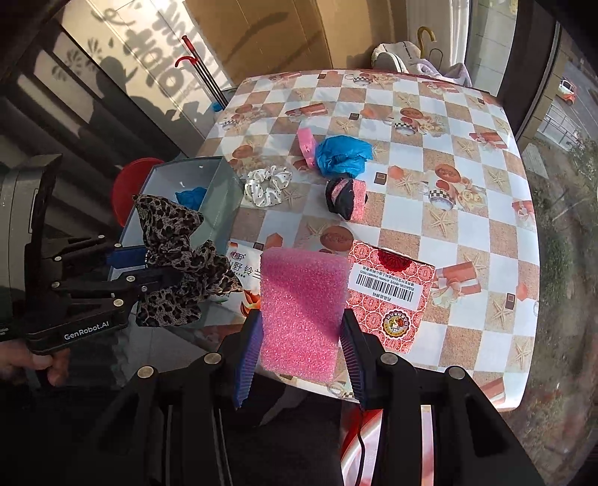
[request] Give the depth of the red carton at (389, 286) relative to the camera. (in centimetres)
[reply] The red carton at (389, 286) sits about 17.6 centimetres away.
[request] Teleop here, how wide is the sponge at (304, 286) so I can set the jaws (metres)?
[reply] 0.044 metres wide.
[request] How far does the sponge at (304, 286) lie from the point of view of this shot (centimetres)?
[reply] Close to 11.6 centimetres.
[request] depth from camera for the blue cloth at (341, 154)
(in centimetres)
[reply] Roughly 33.9 centimetres.
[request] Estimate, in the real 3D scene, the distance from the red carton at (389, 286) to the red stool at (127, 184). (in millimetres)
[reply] Best guess: 953 millimetres.
